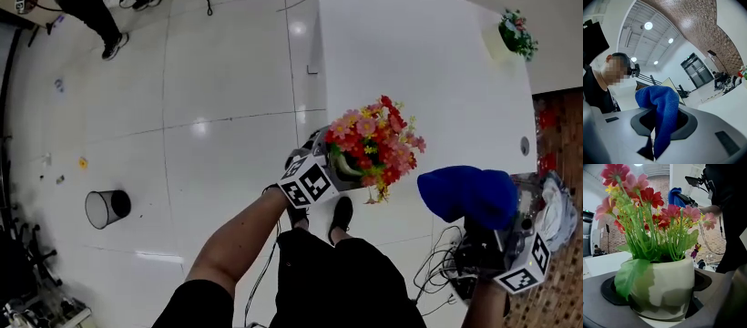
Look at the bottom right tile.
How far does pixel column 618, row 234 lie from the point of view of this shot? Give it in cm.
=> The depth is 152.7 centimeters.
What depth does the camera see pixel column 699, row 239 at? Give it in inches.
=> About 60.9 inches from the camera.
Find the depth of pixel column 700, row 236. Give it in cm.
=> Its depth is about 154.0 centimeters.
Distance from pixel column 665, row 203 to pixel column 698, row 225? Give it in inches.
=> Looks like 57.0 inches.
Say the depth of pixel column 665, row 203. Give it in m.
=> It's about 1.465 meters away.
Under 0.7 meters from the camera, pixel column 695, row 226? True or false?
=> False.
